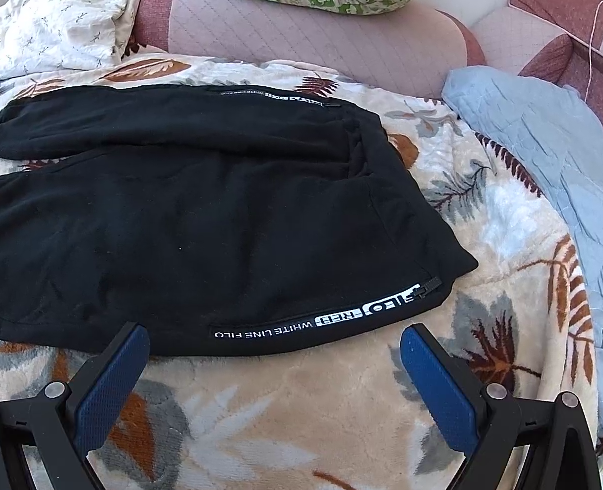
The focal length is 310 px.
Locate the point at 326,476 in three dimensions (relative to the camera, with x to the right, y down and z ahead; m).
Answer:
(0.015, 0.116, 0.120)

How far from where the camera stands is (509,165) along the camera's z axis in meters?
0.335

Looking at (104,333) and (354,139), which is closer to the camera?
(104,333)

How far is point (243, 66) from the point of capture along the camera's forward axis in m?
0.455

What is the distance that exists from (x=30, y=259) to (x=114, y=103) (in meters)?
0.234

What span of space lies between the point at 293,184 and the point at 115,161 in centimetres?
15.5

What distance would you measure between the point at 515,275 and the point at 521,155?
20.8 cm

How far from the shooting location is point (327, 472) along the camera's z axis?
12.2cm

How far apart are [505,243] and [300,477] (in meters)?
0.285

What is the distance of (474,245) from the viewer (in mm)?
269

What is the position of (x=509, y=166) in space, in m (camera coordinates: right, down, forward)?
(0.285, -0.103, 0.335)

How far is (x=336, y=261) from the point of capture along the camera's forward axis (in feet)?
0.667

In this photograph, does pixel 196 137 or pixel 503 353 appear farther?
pixel 196 137

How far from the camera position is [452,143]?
38.0 centimetres

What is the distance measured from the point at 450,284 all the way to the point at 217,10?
1.852ft

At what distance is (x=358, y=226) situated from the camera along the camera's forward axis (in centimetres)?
22.7

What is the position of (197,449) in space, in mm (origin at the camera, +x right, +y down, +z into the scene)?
(-47, 99, 116)

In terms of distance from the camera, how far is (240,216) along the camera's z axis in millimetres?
213

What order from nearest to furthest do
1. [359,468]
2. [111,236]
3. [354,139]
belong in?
[359,468]
[111,236]
[354,139]

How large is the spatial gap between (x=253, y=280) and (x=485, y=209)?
0.286 meters

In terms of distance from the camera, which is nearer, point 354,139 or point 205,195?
point 205,195

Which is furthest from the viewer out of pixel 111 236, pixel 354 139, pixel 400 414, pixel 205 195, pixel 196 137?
pixel 354 139

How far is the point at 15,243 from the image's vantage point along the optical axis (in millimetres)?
145
